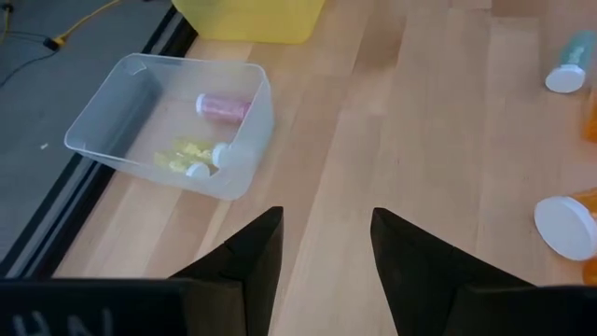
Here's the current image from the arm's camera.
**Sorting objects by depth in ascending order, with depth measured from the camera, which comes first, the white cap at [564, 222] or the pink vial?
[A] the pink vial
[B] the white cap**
[B]

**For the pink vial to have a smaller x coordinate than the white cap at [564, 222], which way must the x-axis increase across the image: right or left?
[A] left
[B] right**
[B]

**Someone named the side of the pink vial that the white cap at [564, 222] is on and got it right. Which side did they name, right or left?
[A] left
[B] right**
[B]

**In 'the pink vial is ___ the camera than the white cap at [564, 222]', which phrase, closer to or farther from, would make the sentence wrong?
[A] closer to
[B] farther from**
[A]

